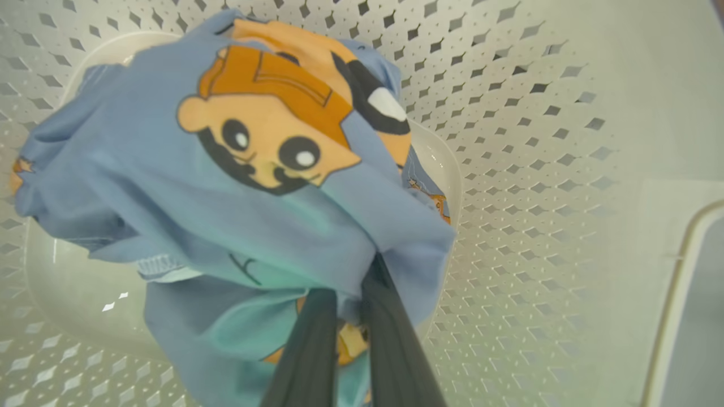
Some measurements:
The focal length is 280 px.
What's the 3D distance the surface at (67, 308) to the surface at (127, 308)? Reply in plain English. I'd say 3.0 centimetres.
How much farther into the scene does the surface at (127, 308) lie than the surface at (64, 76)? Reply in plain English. Estimated 2.1 centimetres.
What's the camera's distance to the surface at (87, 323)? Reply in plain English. I'd estimate 15.0 centimetres.
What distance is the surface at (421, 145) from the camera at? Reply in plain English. Maybe 18.7 centimetres.
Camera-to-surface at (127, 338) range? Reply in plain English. Approximately 15.7 centimetres.
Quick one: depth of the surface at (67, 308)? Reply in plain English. Close to 14.7 centimetres.
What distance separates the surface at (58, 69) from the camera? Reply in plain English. 13.2 centimetres, roughly.
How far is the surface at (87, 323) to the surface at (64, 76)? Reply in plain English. Estimated: 13.6 centimetres.
